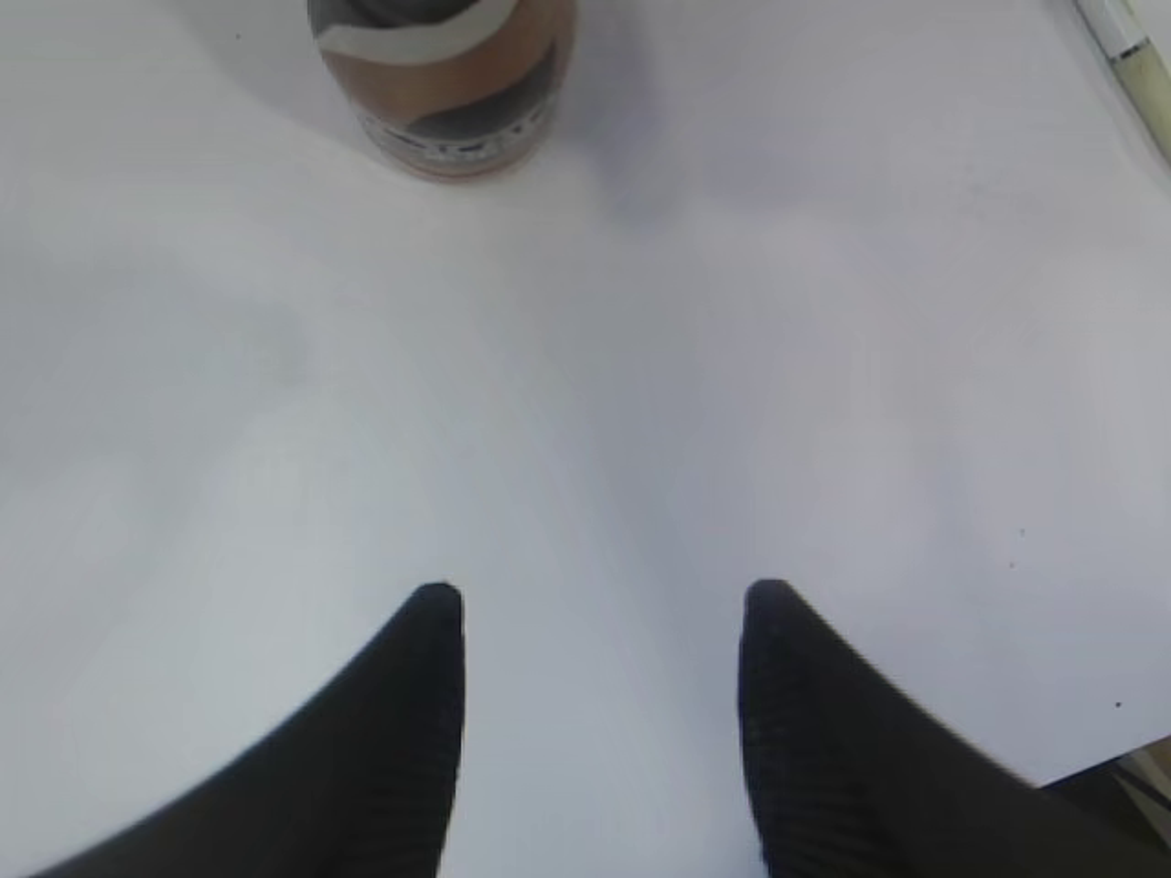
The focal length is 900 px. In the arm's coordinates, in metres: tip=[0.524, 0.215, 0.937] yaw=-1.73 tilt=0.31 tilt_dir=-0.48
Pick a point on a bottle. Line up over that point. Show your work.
Bottle: pixel (449, 81)
Spot straight below the gripper: (543, 469)
Offset right in the picture ≈ -0.024 m
Offset up in the picture ≈ 0.092 m
Picture right, in the arm's axes = (cos(yaw), sin(yaw)) = (cos(-1.73), sin(-1.73)) = (-0.159, -0.987)
Picture up, in the arm's axes = (-sin(yaw), cos(yaw)) = (0.987, -0.159)
Move = offset right × picture right + offset up × picture up = -0.024 × (-0.159, -0.987) + 0.092 × (0.987, -0.159) = (0.095, 0.009) m
Target = tip + move = (0.524, 0.215) + (0.095, 0.009) = (0.619, 0.224) m
Length of the move = √(0.095² + 0.009²) = 0.095 m
Lined up to begin with (within 0.02 m)? 0.095 ≥ 0.02, so no
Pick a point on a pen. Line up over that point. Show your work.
Pen: pixel (1137, 63)
Spot straight below the gripper: (543, 469)
Offset right in the picture ≈ 0.186 m
Offset up in the picture ≈ 0.129 m
Picture right, in the arm's axes = (cos(yaw), sin(yaw)) = (cos(-1.73), sin(-1.73)) = (-0.159, -0.987)
Picture up, in the arm's axes = (-sin(yaw), cos(yaw)) = (0.987, -0.159)
Move = offset right × picture right + offset up × picture up = 0.186 × (-0.159, -0.987) + 0.129 × (0.987, -0.159) = (0.098, -0.204) m
Target = tip + move = (0.524, 0.215) + (0.098, -0.204) = (0.622, 0.011) m
Length of the move = √(0.098² + (-0.204)²) = 0.226 m
Lined up to begin with (within 0.02 m)? 0.226 ≥ 0.02, so no
